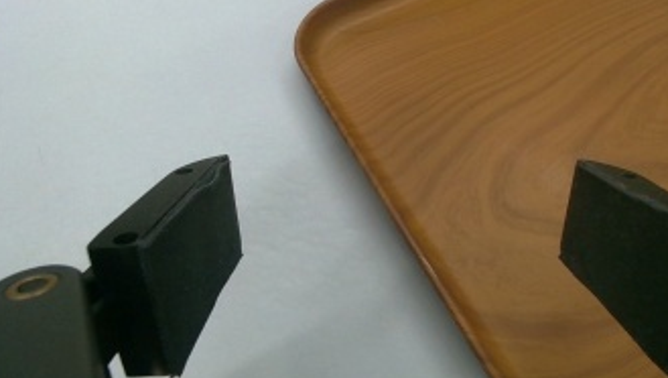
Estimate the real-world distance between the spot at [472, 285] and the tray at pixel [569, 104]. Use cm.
Around 8.8 cm

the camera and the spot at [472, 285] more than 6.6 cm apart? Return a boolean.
True

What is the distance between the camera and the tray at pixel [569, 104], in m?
Around 0.171 m

